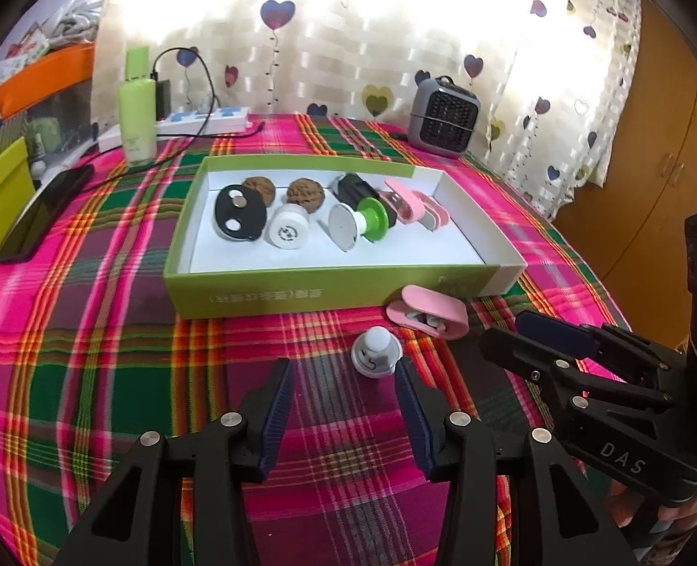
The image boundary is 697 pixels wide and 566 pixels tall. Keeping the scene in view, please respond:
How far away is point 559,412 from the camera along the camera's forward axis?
0.074 meters

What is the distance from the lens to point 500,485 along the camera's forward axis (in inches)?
4.16

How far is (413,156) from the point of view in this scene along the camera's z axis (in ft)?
1.311

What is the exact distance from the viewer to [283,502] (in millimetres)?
90

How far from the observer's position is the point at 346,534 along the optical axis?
84mm

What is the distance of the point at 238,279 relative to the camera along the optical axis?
12.7 centimetres

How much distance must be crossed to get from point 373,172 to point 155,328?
228mm

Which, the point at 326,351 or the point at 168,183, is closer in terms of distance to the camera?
the point at 326,351

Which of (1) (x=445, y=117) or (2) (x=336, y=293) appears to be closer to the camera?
(2) (x=336, y=293)

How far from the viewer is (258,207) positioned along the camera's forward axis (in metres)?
0.193

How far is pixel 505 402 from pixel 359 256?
0.141 meters

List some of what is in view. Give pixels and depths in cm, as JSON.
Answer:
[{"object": "plaid desk", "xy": [114, 347], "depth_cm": 11.5}]

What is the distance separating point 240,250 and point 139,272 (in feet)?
0.249

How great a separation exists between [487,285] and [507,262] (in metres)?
0.038

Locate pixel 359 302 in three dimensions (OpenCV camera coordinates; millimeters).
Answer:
(7, 11, 164)

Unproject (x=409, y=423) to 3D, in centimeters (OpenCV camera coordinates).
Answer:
(2.1, 4.8, 8.7)

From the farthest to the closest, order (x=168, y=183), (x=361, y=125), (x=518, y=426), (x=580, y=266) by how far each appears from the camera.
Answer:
(x=361, y=125) → (x=580, y=266) → (x=168, y=183) → (x=518, y=426)

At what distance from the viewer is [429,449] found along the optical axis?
2.66 inches
